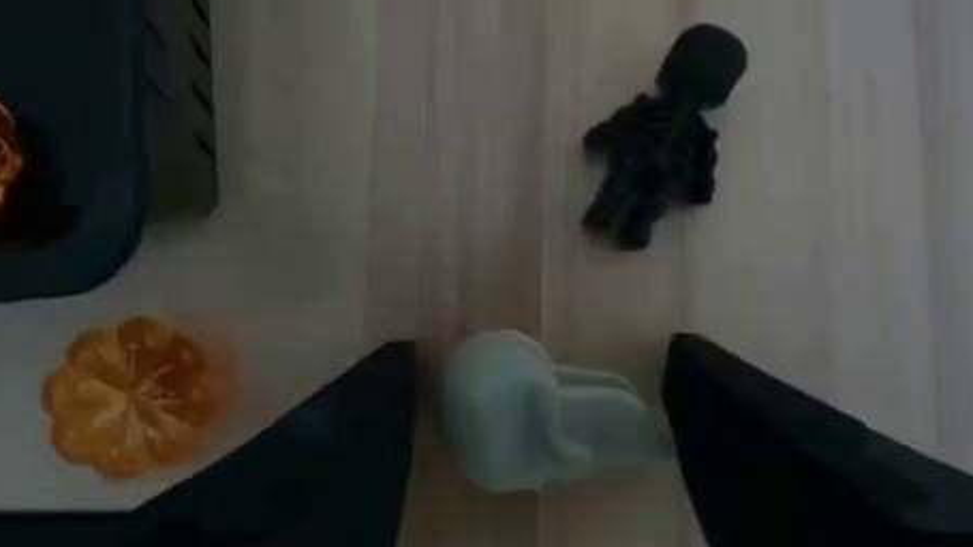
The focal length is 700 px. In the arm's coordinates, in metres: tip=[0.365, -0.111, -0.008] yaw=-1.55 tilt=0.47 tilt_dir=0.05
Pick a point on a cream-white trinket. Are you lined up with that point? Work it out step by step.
Cream-white trinket: pixel (535, 413)
Where the gripper would land: (538, 371)
Offset right in the image ≈ -0.001 m
Offset up in the image ≈ -0.004 m
Image right, in the arm's axes = (cos(yaw), sin(yaw)) = (cos(-1.55), sin(-1.55)) = (0.021, -1.000)
Image up, in the arm's axes = (-sin(yaw), cos(yaw)) = (1.000, 0.021)
Move = offset right × image right + offset up × image up = -0.001 × (0.021, -1.000) + (-0.004) × (1.000, 0.021) = (-0.004, 0.001) m
New position = tip + move = (0.365, -0.111) + (-0.004, 0.001) = (0.361, -0.110) m
Length of the move = √((-0.004)² + 0.001²) = 0.004 m
Lined up (within 0.02 m)? 0.004 < 0.02, so yes
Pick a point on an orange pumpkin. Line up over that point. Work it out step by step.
Orange pumpkin: pixel (133, 394)
Where the gripper would land: (538, 371)
Offset right in the image ≈ -0.058 m
Offset up in the image ≈ -0.003 m
Image right, in the arm's axes = (cos(yaw), sin(yaw)) = (cos(-1.55), sin(-1.55)) = (0.021, -1.000)
Image up, in the arm's axes = (-sin(yaw), cos(yaw)) = (1.000, 0.021)
Move = offset right × image right + offset up × image up = -0.058 × (0.021, -1.000) + (-0.003) × (1.000, 0.021) = (-0.004, 0.058) m
New position = tip + move = (0.365, -0.111) + (-0.004, 0.058) = (0.361, -0.053) m
Length of the move = √((-0.004)² + 0.058²) = 0.058 m
Already lined up (within 0.02 m)? 0.058 ≥ 0.02, so no
